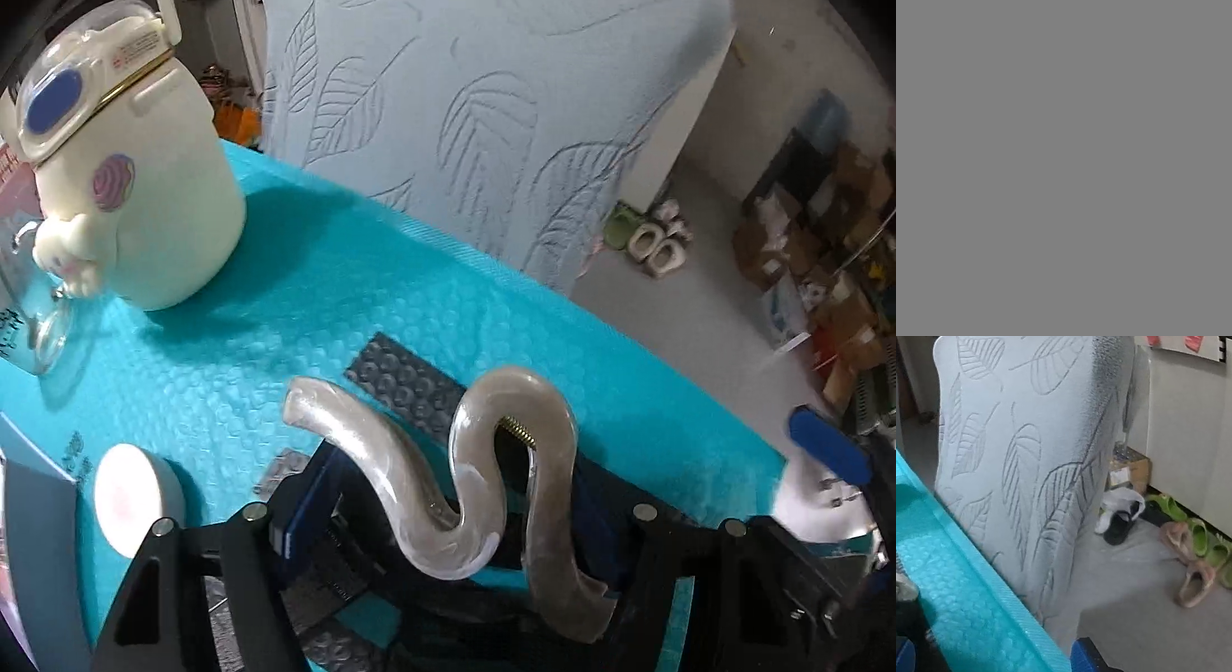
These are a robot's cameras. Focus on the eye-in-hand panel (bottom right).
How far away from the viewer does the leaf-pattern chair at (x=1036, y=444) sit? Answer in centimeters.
The camera is 32 centimeters from the leaf-pattern chair at (x=1036, y=444).

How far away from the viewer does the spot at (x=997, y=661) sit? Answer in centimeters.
The camera is 14 centimeters from the spot at (x=997, y=661).

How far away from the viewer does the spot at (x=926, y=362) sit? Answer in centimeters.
The camera is 269 centimeters from the spot at (x=926, y=362).

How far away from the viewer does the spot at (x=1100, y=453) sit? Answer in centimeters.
The camera is 26 centimeters from the spot at (x=1100, y=453).

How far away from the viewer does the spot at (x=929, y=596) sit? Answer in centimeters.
The camera is 18 centimeters from the spot at (x=929, y=596).

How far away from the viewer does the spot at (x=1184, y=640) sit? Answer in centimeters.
The camera is 90 centimeters from the spot at (x=1184, y=640).

